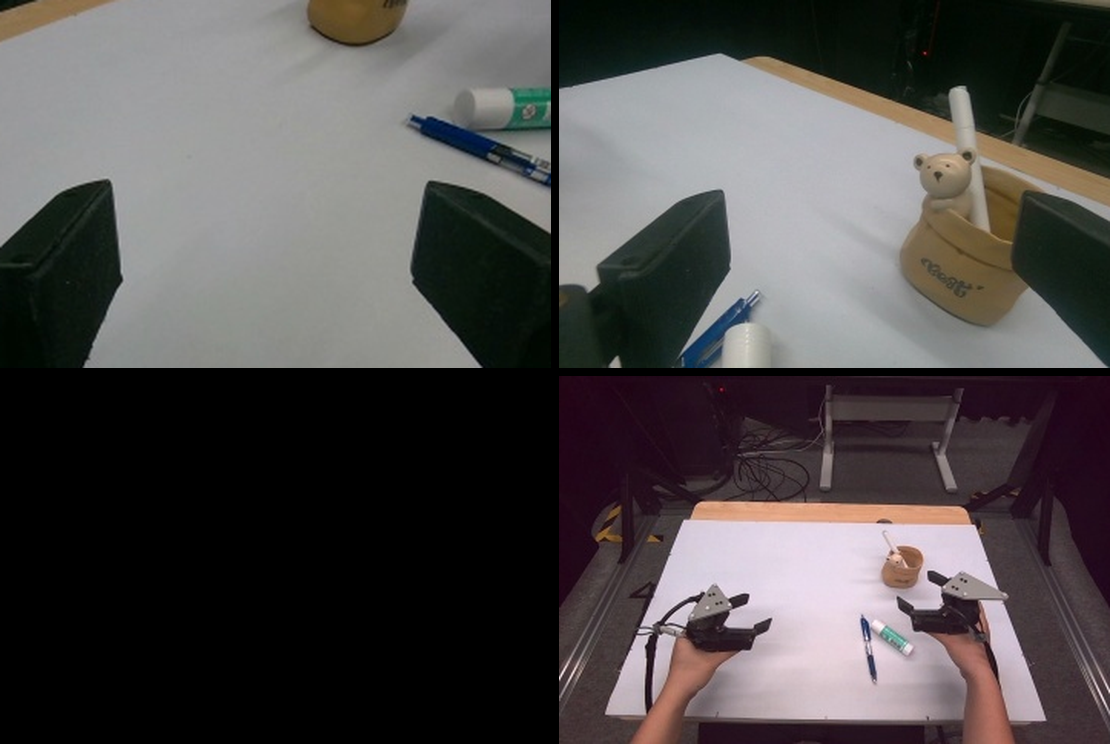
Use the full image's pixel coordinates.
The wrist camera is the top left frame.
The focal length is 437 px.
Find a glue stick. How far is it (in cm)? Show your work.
Pixel: (538, 105)
Edges: (536, 88), (537, 127)
Size in the image = √((537 - 536)² + (127 - 88)²) = 39 px
Actual size ≈ 2.4 cm
Distance = focal length · actual size / size in the image = 437 · 2.4 / 39 = 26.9 cm
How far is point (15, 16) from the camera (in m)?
0.413
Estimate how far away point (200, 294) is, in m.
0.200
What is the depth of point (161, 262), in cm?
21.1
